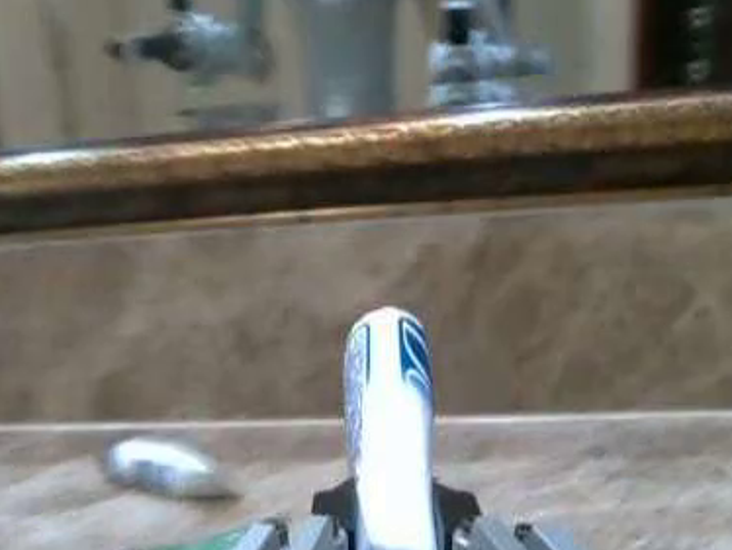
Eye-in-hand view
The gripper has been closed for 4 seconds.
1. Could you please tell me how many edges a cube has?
Twelve edges
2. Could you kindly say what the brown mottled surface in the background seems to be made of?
Stone or stone-look tile
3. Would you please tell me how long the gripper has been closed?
The gripper has been closed for 4 seconds.
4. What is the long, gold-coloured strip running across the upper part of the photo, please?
Edge of a frame
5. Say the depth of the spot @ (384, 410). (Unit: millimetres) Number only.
229
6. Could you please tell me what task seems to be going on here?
Handling a white and blue item
